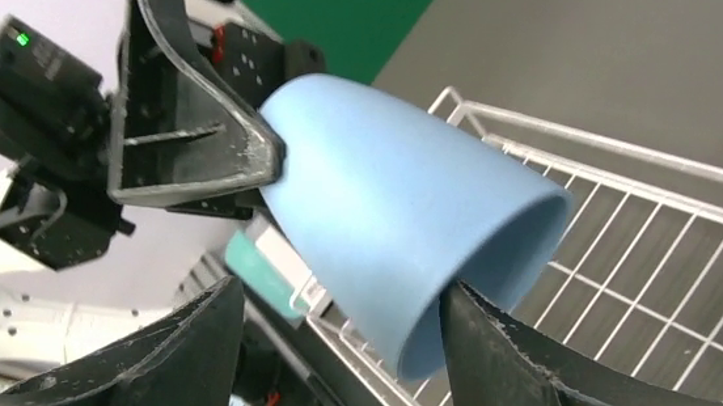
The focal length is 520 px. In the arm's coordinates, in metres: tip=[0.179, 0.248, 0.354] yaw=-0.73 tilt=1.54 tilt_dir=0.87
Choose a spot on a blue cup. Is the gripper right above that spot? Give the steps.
Blue cup: at (396, 204)
Spot straight below the gripper: (354, 295)
Gap right in the image ≈ 0.023 m
Gap up in the image ≈ 0.016 m
Image right, in the arm's axes = (cos(yaw), sin(yaw)) = (cos(-0.73), sin(-0.73)) = (0.745, -0.667)
Image up, in the arm's axes = (-sin(yaw), cos(yaw)) = (0.667, 0.745)
Move = gap right · image right + gap up · image up = 0.023 · (0.745, -0.667) + 0.016 · (0.667, 0.745) = (0.028, -0.003) m
New position = tip + move = (0.179, 0.248) + (0.028, -0.003) = (0.207, 0.245) m
Distance to move = √(0.028² + (-0.003)²) = 0.028 m
Lined up (within 0.02 m)? 0.028 ≥ 0.02, so no
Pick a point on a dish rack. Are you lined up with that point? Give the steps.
Dish rack: at (666, 241)
Spot straight below the gripper: (354, 295)
Gap right in the image ≈ 0.086 m
Gap up in the image ≈ 0.168 m
Image right, in the arm's axes = (cos(yaw), sin(yaw)) = (cos(-0.73), sin(-0.73)) = (0.745, -0.667)
Image up, in the arm's axes = (-sin(yaw), cos(yaw)) = (0.667, 0.745)
Move = gap right · image right + gap up · image up = 0.086 · (0.745, -0.667) + 0.168 · (0.667, 0.745) = (0.176, 0.068) m
New position = tip + move = (0.179, 0.248) + (0.176, 0.068) = (0.355, 0.316) m
Distance to move = √(0.176² + 0.068²) = 0.189 m
Lined up (within 0.02 m)? 0.189 ≥ 0.02, so no
